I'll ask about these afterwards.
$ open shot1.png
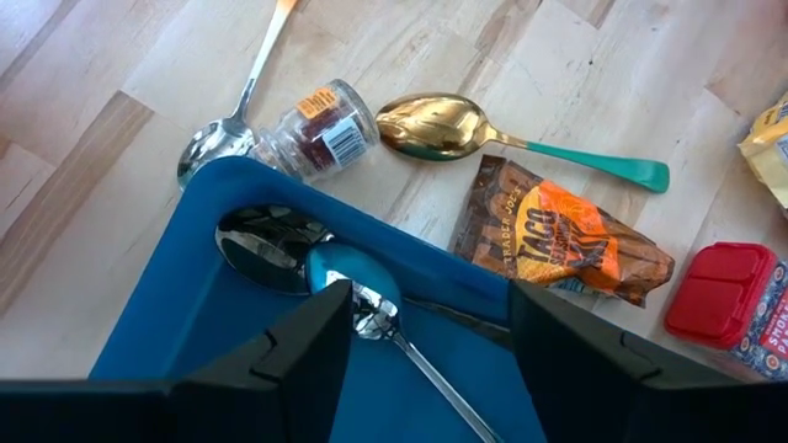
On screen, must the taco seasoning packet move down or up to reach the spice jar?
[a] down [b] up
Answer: b
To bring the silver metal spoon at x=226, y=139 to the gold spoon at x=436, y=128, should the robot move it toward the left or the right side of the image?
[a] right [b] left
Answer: a
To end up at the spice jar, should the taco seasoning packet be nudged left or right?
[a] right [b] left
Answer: b
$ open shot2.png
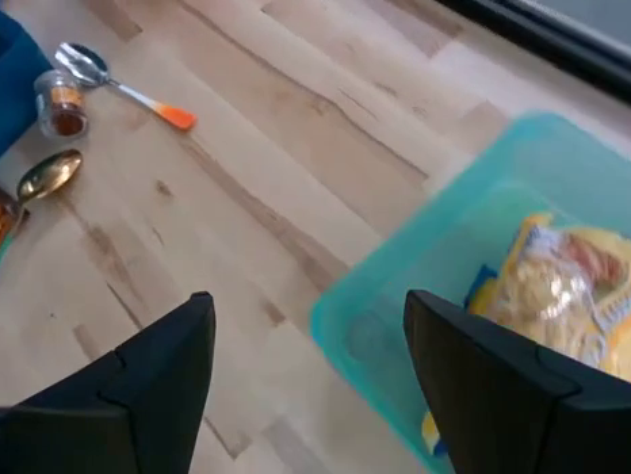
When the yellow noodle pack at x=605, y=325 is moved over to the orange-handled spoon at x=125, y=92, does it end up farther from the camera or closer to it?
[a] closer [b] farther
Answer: b
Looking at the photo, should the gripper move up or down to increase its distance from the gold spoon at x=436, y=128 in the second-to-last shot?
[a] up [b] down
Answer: b
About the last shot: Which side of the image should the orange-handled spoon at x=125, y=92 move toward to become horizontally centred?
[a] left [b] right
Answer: b
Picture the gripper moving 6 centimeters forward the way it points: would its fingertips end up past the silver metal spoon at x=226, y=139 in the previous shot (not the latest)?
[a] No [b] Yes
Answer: a
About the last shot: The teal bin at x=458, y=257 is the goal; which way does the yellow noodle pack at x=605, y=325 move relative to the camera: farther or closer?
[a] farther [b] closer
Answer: a
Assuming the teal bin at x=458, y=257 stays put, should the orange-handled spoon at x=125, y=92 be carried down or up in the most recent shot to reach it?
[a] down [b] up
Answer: a
